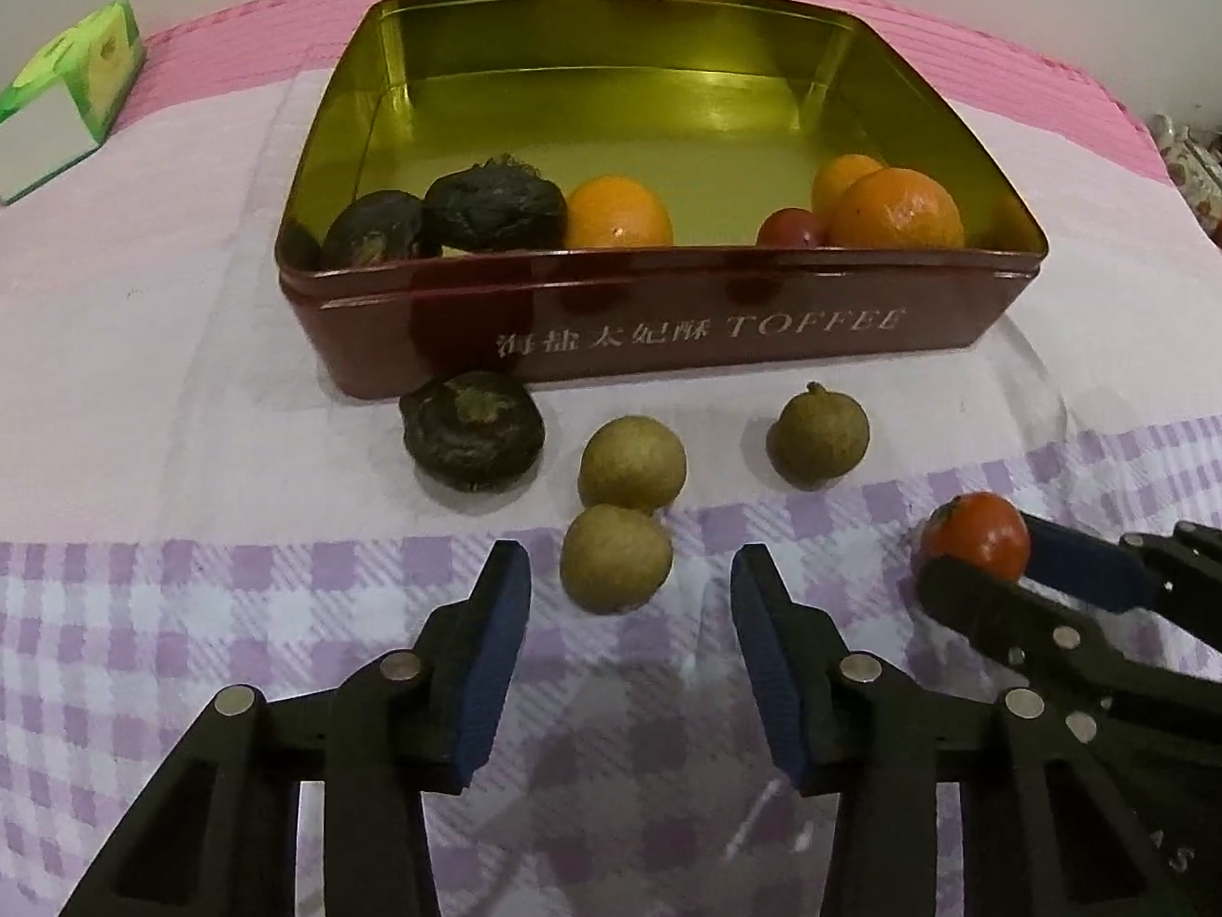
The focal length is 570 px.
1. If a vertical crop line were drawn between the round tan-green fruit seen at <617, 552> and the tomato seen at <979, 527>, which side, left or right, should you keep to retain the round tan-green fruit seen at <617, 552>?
left
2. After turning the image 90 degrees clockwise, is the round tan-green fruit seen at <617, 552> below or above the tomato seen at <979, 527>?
above
